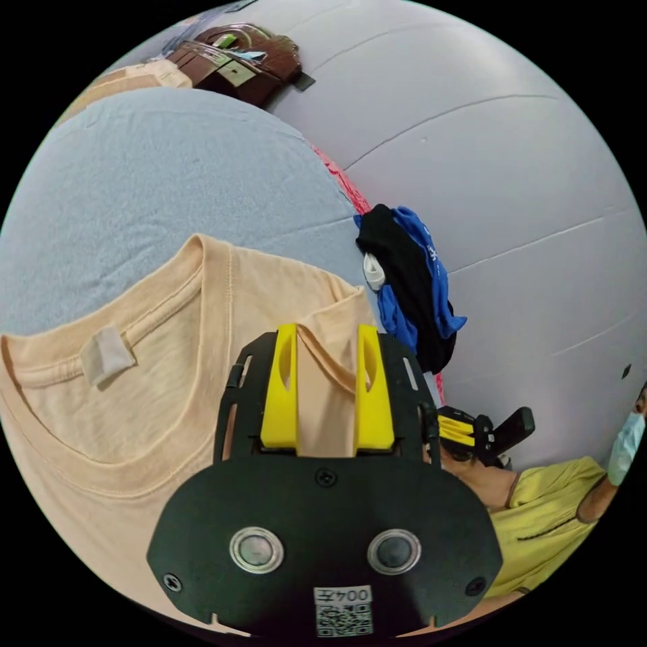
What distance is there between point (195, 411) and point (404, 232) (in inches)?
19.57

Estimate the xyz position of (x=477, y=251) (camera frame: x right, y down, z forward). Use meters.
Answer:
(0.668, -0.343, 0.636)

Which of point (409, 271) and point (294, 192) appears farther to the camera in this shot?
point (409, 271)

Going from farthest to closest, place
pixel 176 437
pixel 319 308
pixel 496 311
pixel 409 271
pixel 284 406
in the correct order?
pixel 496 311
pixel 409 271
pixel 319 308
pixel 176 437
pixel 284 406

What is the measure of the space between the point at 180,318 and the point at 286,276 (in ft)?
0.43

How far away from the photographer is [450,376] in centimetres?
101.0

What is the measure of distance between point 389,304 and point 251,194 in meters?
0.33

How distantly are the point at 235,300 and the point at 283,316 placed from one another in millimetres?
56

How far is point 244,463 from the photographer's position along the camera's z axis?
48 mm

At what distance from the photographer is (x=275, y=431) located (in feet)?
0.21

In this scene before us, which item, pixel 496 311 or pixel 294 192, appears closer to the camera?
pixel 294 192

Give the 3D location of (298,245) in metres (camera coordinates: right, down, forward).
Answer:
(-0.041, -0.123, 0.262)

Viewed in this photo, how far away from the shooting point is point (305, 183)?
1.098ft

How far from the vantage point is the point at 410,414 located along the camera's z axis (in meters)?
0.07

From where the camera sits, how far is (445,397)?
43.29 inches

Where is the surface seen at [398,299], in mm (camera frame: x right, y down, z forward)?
(160, -66, 399)

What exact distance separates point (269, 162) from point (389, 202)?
64.7 cm

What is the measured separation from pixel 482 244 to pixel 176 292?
99.5cm

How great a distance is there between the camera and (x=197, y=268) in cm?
13.5

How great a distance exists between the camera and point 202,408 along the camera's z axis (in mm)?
115

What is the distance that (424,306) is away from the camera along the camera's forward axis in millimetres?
403

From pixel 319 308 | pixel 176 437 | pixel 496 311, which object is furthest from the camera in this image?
pixel 496 311

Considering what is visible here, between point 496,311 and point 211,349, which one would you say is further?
point 496,311
